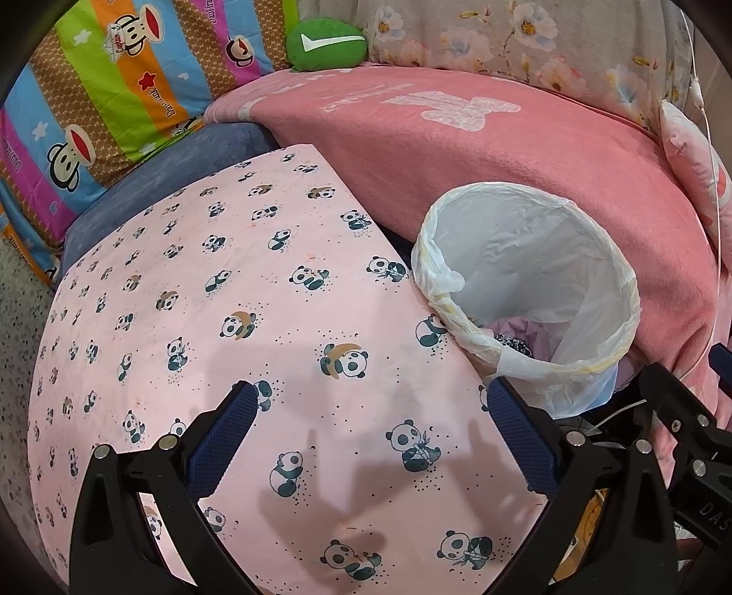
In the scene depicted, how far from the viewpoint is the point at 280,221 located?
30.7 centimetres

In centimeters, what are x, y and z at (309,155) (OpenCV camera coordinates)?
(-10.6, -24.1, 41.9)

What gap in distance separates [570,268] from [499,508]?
0.31 meters

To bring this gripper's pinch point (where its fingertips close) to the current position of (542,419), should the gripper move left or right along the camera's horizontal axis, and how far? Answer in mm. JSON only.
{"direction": "right", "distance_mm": 56}

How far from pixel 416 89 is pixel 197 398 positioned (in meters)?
0.71

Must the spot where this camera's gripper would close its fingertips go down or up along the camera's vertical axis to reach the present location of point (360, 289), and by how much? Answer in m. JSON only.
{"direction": "up", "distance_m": 0.044}

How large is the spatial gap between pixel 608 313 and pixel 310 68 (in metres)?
1.29

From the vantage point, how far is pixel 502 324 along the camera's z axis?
1.166ft

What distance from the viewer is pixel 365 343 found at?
20.7 cm

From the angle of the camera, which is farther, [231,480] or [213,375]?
[213,375]

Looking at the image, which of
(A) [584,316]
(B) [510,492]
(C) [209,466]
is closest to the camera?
(C) [209,466]

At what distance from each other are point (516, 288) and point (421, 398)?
306 mm

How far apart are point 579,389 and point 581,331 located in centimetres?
14.2

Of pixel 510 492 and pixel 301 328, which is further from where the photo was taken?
pixel 301 328

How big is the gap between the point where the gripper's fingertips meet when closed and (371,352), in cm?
7.2

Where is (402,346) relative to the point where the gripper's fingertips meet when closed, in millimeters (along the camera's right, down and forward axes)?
(22, -1, 73)

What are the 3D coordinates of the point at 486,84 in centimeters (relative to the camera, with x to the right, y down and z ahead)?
(32.5, -61.5, 57.9)

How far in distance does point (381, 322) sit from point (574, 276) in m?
0.28

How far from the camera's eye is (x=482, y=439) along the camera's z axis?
15.6cm

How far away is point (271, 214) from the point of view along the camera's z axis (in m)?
0.32

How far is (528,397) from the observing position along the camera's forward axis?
17.7cm

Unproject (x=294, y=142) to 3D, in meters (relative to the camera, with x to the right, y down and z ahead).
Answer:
(-0.186, -0.379, 0.583)

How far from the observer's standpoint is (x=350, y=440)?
6.53 inches

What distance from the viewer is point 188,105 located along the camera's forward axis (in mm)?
677

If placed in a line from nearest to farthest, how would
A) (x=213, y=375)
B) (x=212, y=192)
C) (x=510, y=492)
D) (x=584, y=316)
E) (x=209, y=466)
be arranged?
(x=209, y=466) → (x=510, y=492) → (x=213, y=375) → (x=584, y=316) → (x=212, y=192)

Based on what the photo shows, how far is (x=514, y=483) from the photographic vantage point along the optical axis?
13.5cm

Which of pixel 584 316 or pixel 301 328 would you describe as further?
pixel 584 316
